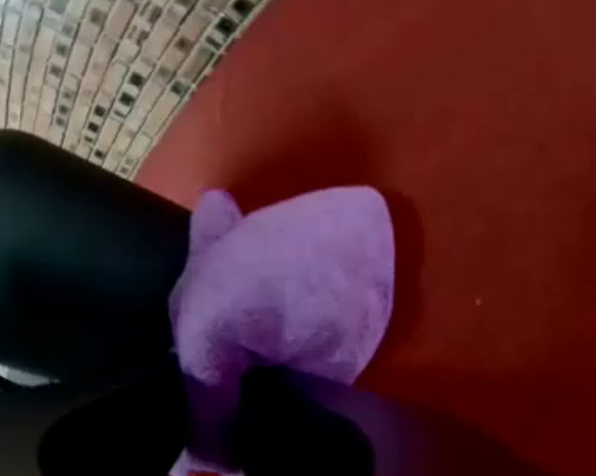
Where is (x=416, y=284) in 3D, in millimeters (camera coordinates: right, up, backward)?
(46, -18, -99)

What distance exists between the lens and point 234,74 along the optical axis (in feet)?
1.019

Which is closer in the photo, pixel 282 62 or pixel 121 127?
pixel 282 62

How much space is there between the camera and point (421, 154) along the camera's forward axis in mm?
113

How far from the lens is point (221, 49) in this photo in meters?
0.565

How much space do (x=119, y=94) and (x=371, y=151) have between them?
0.820 meters

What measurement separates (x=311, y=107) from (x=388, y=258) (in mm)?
119

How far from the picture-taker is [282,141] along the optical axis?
0.183 m

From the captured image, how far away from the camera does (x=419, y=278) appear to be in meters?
0.099

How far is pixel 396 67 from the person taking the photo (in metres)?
0.134

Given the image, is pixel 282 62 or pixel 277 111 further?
pixel 282 62

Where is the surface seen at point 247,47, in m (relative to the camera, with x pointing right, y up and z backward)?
(-0.057, 0.286, -0.319)

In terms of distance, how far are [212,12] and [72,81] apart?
47.8 cm

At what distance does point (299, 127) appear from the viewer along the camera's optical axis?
0.578 ft

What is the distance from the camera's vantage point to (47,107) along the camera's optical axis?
497mm

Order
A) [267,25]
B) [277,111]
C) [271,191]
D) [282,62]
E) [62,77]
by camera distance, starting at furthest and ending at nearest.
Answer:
[62,77] → [267,25] → [282,62] → [277,111] → [271,191]

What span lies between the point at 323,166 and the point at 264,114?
10.3 centimetres

